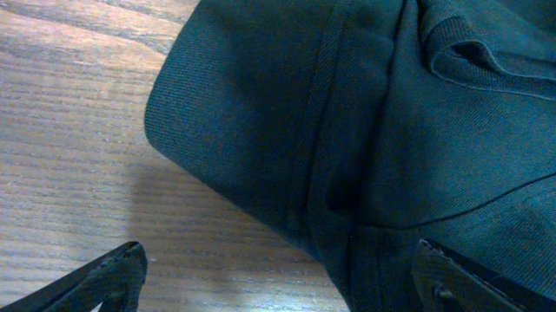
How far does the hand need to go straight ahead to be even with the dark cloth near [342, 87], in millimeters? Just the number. 40
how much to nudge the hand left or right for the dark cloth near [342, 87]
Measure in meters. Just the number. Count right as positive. 0.025
